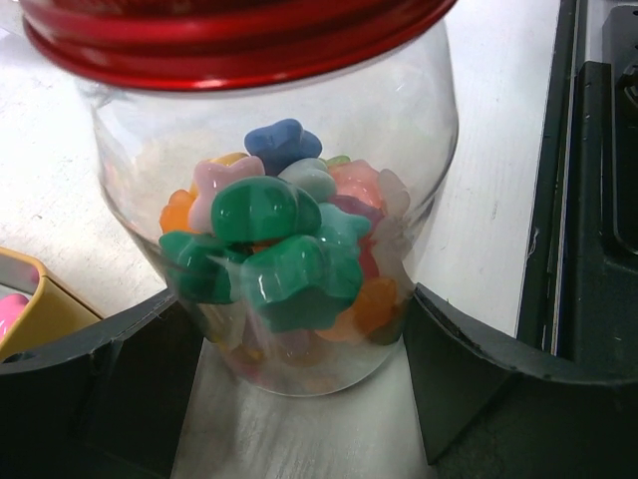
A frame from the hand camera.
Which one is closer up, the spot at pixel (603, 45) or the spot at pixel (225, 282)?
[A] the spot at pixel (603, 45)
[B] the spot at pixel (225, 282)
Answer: [B]
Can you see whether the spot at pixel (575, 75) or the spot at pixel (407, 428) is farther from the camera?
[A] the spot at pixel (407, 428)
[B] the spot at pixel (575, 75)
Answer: [B]
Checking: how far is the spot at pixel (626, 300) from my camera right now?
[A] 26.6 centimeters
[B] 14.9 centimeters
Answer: [B]
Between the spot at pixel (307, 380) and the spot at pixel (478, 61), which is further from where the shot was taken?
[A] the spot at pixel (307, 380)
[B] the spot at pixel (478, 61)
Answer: [B]
